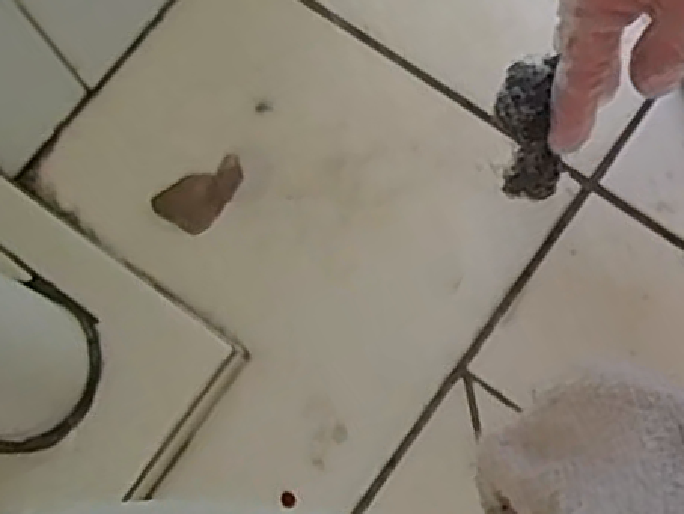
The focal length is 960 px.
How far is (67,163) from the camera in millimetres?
589

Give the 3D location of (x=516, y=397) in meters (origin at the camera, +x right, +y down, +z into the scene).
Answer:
(0.097, 0.078, 0.535)

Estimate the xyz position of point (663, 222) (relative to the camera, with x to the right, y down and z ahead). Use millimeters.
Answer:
(188, -20, 550)

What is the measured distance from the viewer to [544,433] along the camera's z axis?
0.638 ft

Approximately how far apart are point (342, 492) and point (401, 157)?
19.7 cm

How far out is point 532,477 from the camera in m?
0.194

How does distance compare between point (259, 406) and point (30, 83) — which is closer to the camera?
point (259, 406)

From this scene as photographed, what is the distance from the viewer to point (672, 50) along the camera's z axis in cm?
40.6

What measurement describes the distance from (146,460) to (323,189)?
183 mm

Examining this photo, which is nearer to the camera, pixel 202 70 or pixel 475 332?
pixel 475 332

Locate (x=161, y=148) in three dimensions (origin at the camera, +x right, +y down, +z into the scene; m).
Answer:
(-0.110, -0.066, 0.589)

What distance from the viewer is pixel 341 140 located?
58.0 centimetres

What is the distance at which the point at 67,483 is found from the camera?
0.508 meters

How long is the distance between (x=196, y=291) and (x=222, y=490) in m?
0.115

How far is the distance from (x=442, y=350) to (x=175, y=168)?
0.641 feet

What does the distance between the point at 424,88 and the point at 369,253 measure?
0.110 metres

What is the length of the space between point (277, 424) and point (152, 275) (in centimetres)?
11.6

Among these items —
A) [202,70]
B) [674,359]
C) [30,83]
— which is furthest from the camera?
[30,83]

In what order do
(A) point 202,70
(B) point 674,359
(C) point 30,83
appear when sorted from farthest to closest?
(C) point 30,83 > (A) point 202,70 > (B) point 674,359

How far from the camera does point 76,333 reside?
0.515 m

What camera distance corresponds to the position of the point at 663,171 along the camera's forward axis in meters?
0.552

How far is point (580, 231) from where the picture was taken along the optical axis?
55.1 centimetres

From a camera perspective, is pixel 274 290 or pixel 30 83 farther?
pixel 30 83
